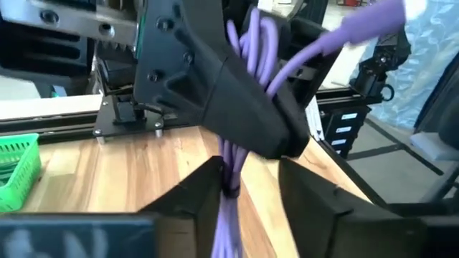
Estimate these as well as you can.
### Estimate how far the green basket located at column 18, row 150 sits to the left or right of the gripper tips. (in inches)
13.6 in left

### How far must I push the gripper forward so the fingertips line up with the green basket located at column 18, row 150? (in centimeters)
23.0 cm

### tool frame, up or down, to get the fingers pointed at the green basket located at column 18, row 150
down

